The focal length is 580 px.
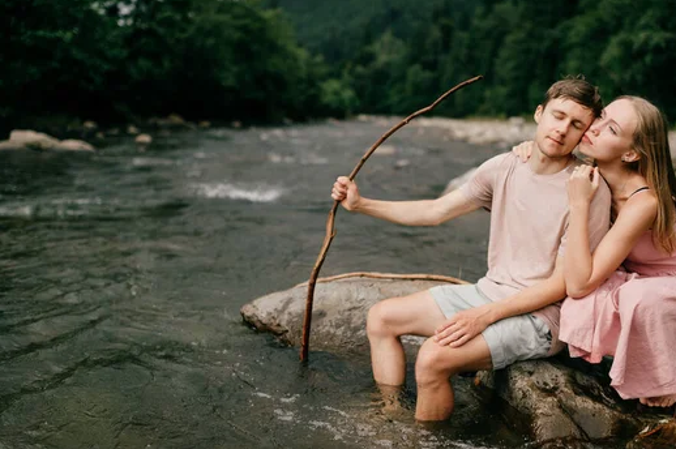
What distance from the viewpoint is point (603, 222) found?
9.08 ft

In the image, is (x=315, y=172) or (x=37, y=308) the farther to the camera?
(x=315, y=172)

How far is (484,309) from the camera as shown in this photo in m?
2.84

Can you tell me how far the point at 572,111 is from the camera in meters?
2.74

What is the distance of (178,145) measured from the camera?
20250 mm

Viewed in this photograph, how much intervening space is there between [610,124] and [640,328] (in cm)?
95

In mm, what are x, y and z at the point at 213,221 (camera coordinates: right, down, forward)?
(-1815, -47, 8580)

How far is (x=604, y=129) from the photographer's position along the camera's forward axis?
2.72 m

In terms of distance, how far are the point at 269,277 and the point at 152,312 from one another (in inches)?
58.1

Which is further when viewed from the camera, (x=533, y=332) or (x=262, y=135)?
(x=262, y=135)

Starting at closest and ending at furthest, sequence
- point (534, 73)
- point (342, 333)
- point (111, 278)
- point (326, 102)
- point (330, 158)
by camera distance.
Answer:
point (342, 333) < point (111, 278) < point (330, 158) < point (534, 73) < point (326, 102)

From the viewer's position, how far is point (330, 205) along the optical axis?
10.4m

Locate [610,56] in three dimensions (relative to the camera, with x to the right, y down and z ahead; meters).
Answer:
(13.40, -8.26, 28.43)

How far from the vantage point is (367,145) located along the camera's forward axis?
24010mm

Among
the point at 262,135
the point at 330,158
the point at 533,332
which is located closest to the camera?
the point at 533,332

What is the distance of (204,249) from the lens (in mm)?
6986

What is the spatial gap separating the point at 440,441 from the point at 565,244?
1.14 meters

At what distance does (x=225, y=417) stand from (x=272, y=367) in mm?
667

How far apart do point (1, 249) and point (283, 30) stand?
1799 inches

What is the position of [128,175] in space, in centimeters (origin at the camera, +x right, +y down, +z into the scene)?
(-444, -104, 1255)

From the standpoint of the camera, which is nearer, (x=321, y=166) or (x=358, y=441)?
(x=358, y=441)

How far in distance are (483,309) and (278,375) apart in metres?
1.49

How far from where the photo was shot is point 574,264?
2.63 meters
